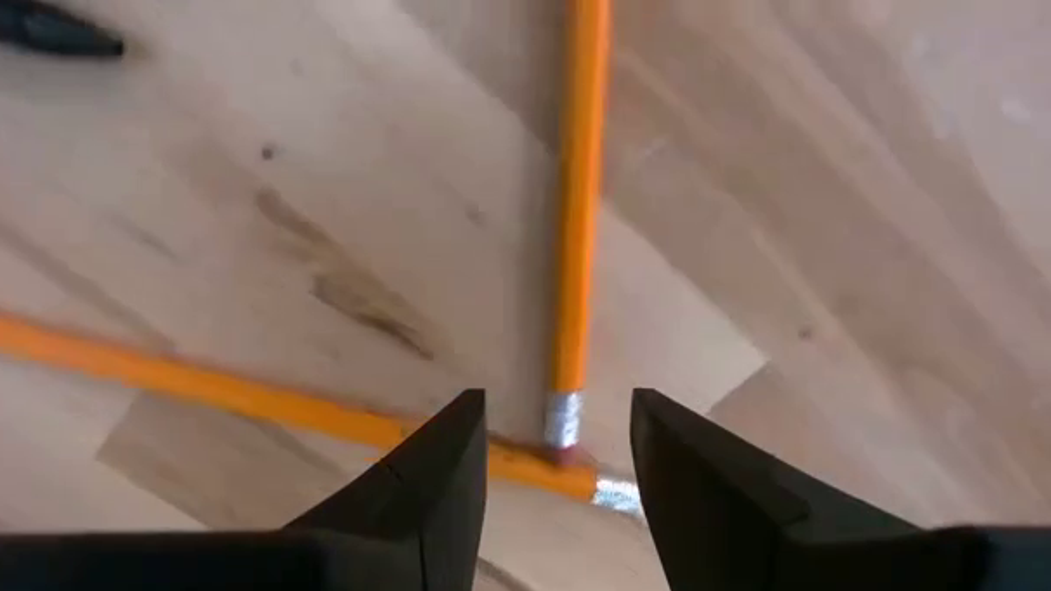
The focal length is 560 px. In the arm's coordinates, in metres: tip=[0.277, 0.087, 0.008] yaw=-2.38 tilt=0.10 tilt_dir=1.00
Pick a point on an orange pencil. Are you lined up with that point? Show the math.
Orange pencil: pixel (574, 226)
Spot straight below the gripper: (569, 368)
Offset right in the picture ≈ 0.000 m
Offset up in the picture ≈ 0.032 m
Picture right, in the arm's axes = (cos(yaw), sin(yaw)) = (cos(-2.38), sin(-2.38)) = (-0.724, -0.690)
Picture up, in the arm's axes = (-sin(yaw), cos(yaw)) = (0.690, -0.724)
Move = offset right · picture right + offset up · picture up = 0.000 · (-0.724, -0.690) + 0.032 · (0.690, -0.724) = (0.022, -0.023) m
New position = tip + move = (0.277, 0.087) + (0.022, -0.023) = (0.299, 0.064) m
Length of the move = √(0.022² + (-0.023)²) = 0.032 m
Lined up (within 0.02 m)? 0.032 ≥ 0.02, so no
